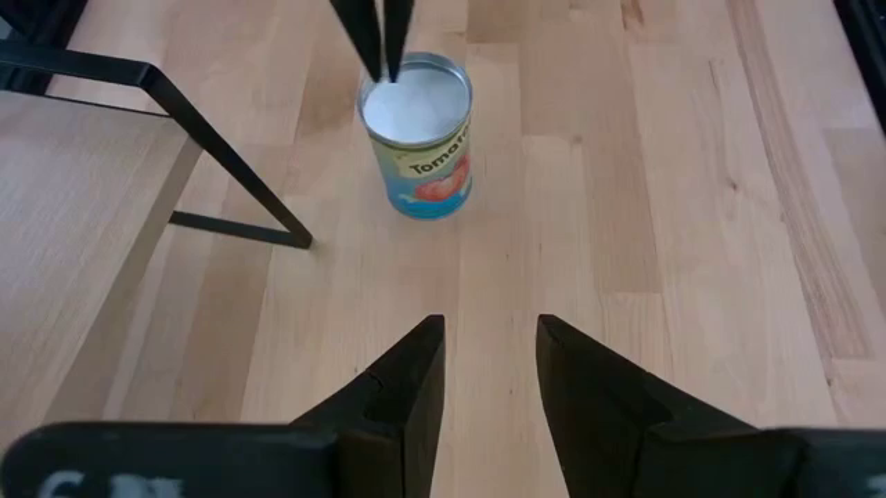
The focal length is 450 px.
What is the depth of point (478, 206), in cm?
34.2
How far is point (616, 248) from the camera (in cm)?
32.3
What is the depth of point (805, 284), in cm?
30.5
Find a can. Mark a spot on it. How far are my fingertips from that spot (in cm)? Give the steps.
Where the fingertips would meet: pixel (488, 332), depth ≈ 11.0 cm
Can: pixel (413, 109), depth ≈ 25.5 cm
Forward = object depth - fingertip depth = 25.5 - 11.0 = 14.5 cm
Right of the fingertips ≈ -2.9 cm
Down from the fingertips ≈ -10.1 cm
Total distance = √(forward² + right² + down²) = √(14.5² + (-2.9)² + (-10.1)²) = 17.9 cm
